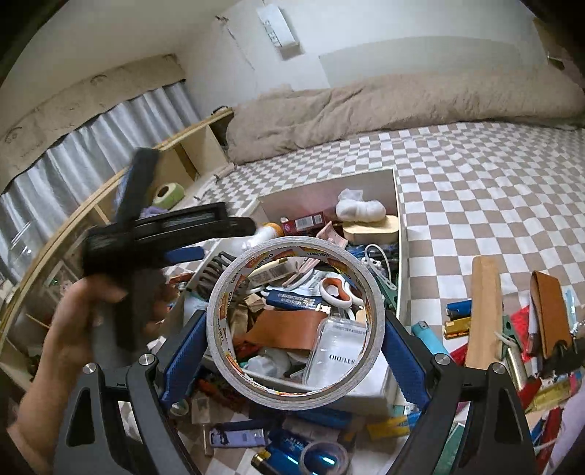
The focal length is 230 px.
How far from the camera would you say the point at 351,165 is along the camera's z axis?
2.029 feet

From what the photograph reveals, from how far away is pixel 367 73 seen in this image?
2.684ft

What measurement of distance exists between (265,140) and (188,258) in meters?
0.85

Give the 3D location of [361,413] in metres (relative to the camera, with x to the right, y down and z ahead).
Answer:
(0.063, 0.154, 0.167)

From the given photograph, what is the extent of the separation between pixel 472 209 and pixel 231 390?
19.05 inches

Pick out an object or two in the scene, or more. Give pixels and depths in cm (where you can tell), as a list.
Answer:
- box (396, 204)
- tape roll (295, 322): 22.2 cm

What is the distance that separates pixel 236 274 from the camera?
0.11m

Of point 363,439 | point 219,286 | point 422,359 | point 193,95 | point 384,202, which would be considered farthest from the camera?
point 193,95

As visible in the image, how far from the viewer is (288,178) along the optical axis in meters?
0.73

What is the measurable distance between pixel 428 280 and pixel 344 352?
17.0cm

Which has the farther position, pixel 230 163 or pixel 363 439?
pixel 230 163

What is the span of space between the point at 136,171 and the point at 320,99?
0.96 metres

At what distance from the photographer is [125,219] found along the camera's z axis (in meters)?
0.13

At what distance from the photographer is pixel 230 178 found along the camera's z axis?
0.95 m

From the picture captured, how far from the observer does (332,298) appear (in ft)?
0.77

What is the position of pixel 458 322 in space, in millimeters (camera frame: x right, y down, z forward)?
(187, 81, 199)

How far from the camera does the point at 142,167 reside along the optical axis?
14.8 cm

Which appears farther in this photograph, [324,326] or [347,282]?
[347,282]
